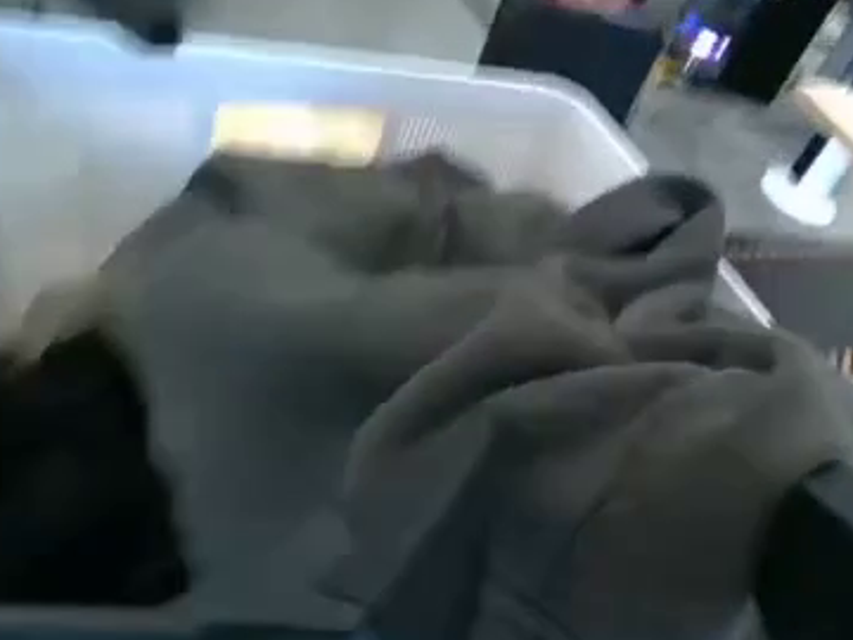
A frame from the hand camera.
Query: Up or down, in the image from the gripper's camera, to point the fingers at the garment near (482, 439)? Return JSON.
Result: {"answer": "up"}
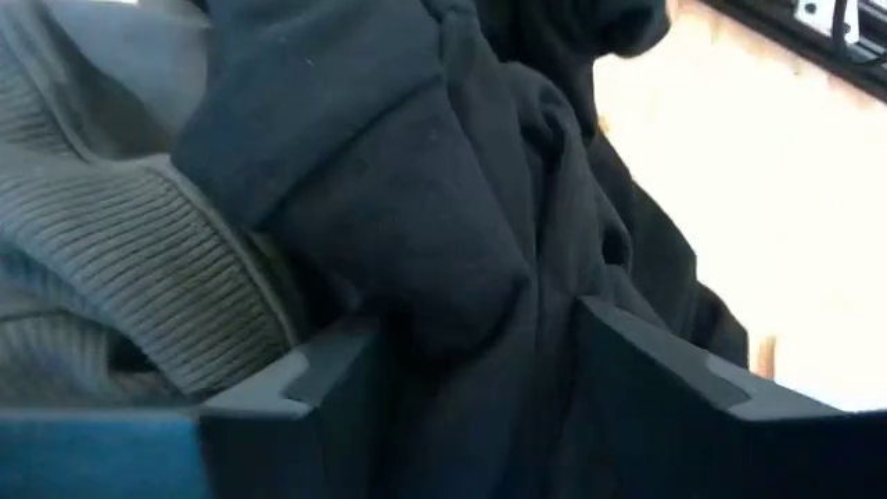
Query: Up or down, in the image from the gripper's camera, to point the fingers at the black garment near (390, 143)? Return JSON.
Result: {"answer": "up"}
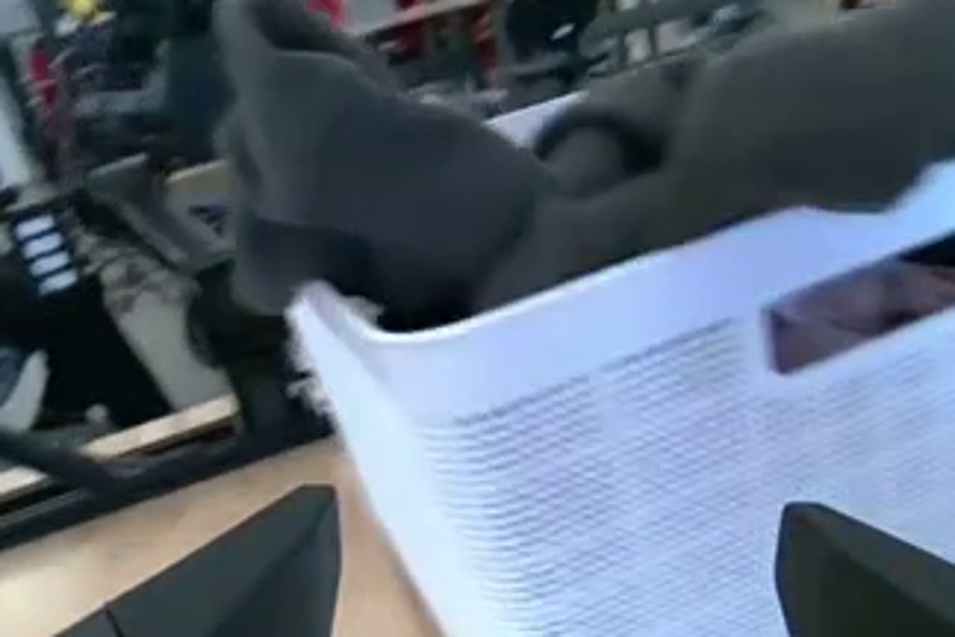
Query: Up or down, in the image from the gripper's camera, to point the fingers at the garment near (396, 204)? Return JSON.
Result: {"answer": "up"}
